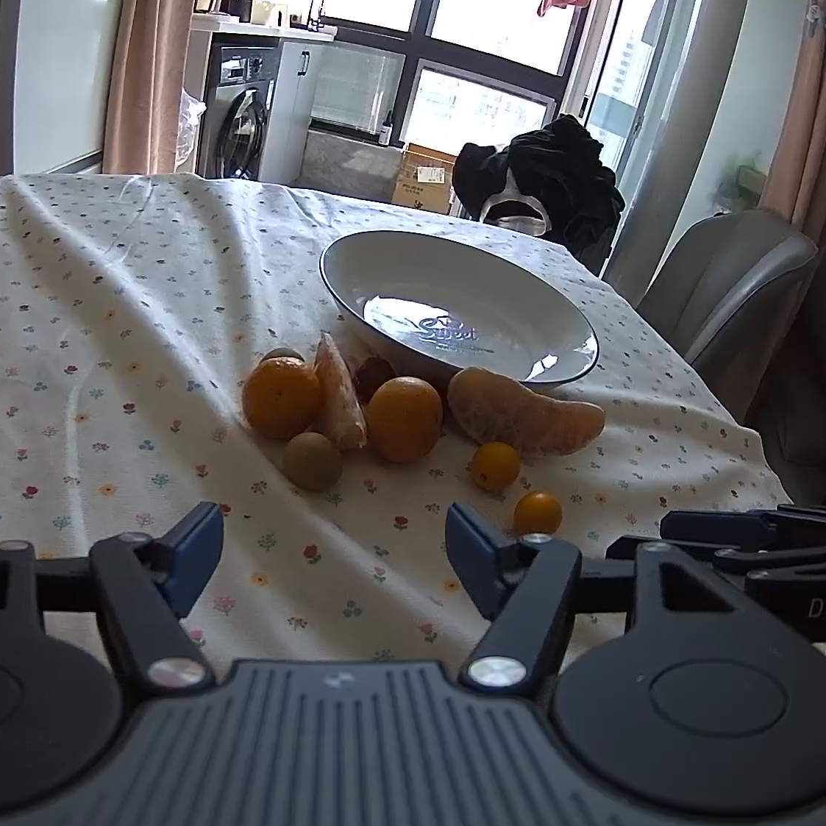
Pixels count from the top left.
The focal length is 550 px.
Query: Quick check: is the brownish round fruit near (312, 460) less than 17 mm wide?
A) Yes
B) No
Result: B
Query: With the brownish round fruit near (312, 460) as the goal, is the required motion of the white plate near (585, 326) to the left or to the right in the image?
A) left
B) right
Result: A
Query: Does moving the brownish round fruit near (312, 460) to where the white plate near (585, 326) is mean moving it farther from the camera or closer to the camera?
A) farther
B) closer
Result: A
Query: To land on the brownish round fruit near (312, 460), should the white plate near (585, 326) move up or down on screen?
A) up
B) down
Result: B
